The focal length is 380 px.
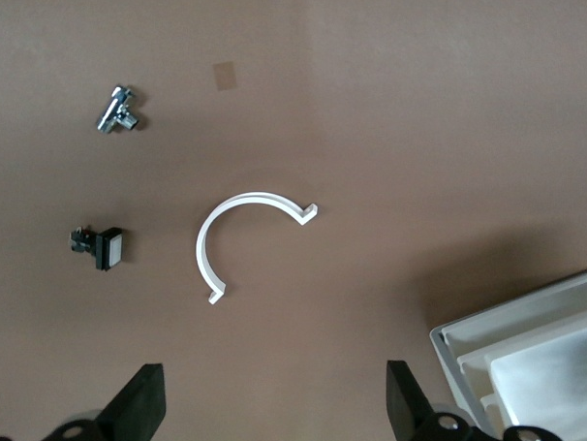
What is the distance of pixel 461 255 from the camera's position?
52.2 cm

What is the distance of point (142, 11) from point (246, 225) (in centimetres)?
27.1

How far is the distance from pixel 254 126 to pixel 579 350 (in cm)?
49.9

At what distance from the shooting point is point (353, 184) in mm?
485

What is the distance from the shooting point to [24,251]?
20.16 inches

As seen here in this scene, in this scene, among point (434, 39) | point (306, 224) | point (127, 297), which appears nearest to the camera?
point (434, 39)

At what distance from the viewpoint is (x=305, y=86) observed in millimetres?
443

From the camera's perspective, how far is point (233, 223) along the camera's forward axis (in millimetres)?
502

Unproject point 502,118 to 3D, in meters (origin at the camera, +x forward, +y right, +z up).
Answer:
(0.458, 0.258, 0.126)

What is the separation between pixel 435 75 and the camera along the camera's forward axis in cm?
44.0

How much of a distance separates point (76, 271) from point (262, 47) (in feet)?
1.28

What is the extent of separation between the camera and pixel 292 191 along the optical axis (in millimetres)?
487

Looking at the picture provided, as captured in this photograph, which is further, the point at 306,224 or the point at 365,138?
the point at 306,224

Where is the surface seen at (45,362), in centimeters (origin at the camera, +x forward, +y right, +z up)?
(57.6, -38.2, -21.9)

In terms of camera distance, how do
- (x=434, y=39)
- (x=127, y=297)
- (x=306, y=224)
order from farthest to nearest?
(x=127, y=297), (x=306, y=224), (x=434, y=39)

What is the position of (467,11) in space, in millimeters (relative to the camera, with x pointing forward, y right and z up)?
(417, 195, 234)

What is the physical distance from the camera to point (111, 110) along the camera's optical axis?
1.438 feet

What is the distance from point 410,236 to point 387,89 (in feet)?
0.64

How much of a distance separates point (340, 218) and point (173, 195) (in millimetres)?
219

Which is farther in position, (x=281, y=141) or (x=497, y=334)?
(x=497, y=334)

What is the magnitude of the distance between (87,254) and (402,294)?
1.461 ft

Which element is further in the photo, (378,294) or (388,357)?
(388,357)

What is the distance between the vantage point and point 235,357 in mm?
578
